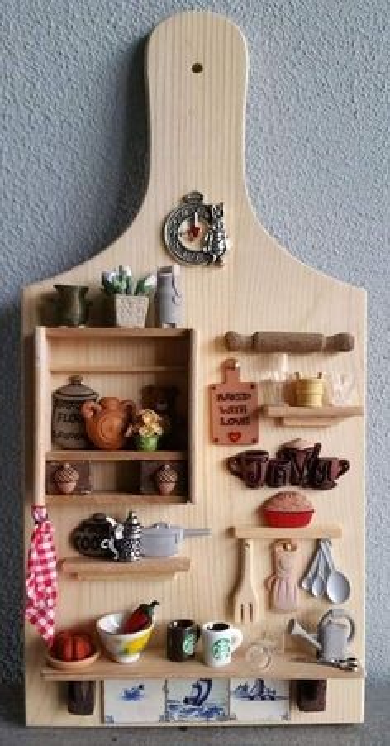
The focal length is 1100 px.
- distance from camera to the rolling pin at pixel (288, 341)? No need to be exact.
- 36 cm
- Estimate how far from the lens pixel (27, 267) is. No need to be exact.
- 38 cm
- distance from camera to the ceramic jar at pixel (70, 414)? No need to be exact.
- 36 cm
